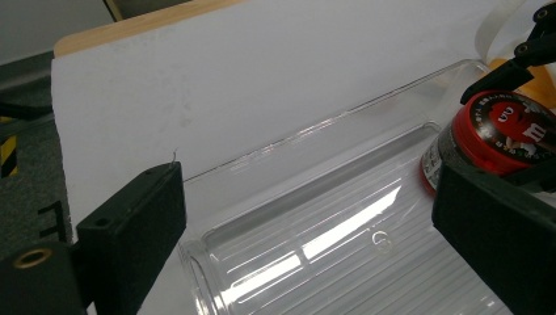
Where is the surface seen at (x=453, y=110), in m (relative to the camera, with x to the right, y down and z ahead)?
(0.183, -0.049, 0.296)

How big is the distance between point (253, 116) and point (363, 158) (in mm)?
119

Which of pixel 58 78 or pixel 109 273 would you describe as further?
pixel 58 78

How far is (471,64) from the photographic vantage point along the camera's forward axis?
0.34 m

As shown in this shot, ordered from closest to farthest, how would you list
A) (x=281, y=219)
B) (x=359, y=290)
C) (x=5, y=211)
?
(x=359, y=290), (x=281, y=219), (x=5, y=211)

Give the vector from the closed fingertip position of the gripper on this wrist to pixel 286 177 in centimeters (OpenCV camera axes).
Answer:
(-0.2, 1.1, 14.3)

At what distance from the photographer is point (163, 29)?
0.39m

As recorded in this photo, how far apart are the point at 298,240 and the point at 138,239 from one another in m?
0.17

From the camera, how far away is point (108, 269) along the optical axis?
6.2 cm

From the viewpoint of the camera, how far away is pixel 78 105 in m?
0.31

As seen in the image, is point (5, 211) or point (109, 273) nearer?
point (109, 273)

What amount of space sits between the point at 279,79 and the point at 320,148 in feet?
0.35

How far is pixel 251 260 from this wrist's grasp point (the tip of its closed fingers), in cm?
13.0

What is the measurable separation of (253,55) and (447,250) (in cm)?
28.8

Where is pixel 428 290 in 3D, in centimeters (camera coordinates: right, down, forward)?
(10.8, 9.6, 20.3)

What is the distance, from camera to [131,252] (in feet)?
0.22

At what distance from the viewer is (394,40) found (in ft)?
1.20

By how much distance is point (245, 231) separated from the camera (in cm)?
23.0

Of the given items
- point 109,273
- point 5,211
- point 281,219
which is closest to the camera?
point 109,273

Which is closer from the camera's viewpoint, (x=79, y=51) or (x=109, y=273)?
(x=109, y=273)

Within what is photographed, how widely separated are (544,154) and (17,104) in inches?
56.70

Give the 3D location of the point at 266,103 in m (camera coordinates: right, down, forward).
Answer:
(-0.012, -0.059, 0.308)

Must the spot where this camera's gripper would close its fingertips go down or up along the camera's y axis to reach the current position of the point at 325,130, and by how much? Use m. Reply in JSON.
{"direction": "up", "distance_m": 0.034}

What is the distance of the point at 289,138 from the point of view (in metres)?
0.28

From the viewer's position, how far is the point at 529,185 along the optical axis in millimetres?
168

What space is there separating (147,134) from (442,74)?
0.33 meters

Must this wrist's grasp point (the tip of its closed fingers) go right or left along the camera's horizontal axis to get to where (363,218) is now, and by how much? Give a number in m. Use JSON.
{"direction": "right", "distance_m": 0.061}
